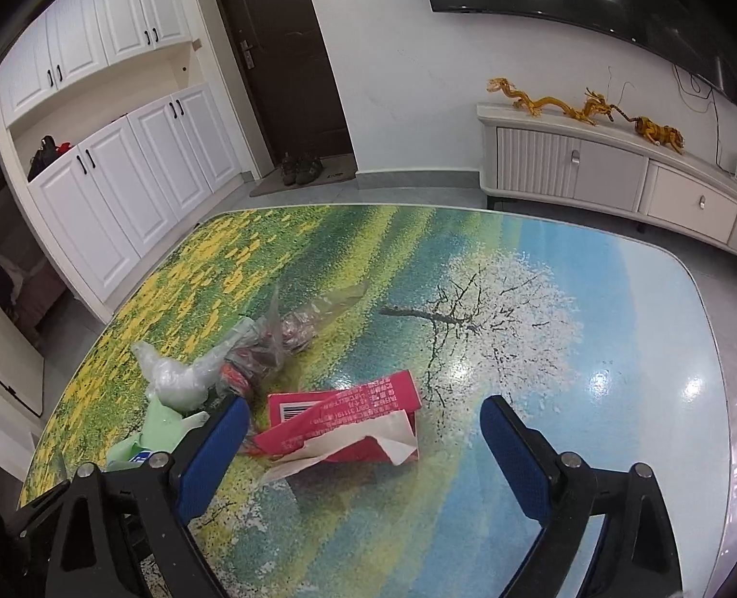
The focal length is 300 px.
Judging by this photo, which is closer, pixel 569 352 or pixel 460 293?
pixel 569 352

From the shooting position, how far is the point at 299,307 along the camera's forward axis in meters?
0.195

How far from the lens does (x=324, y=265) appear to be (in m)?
0.228

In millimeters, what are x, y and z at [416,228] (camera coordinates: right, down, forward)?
(39, -58, 236)

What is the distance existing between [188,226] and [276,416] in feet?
6.530

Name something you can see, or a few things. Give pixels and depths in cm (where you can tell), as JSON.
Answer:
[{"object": "clear bag", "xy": [181, 381]}, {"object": "table", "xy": [562, 365], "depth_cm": 12.8}, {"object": "white TV cabinet", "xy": [611, 174]}, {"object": "red carton", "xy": [345, 418], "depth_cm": 10.5}, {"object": "green bag", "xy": [152, 434], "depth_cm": 12.0}]

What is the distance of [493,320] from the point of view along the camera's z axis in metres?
0.158

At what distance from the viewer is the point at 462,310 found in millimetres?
168

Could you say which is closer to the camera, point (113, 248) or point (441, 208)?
point (441, 208)

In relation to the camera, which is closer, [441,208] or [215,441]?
[215,441]

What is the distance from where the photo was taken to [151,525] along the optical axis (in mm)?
35

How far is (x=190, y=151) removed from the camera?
1540 millimetres

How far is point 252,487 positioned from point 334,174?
1759mm

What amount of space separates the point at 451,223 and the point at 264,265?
0.163 meters

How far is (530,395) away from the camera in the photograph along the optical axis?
0.122 metres

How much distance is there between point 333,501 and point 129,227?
5.994ft

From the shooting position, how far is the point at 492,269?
0.609 feet

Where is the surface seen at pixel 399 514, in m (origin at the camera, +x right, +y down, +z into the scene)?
(0.013, 0.088, 0.098)
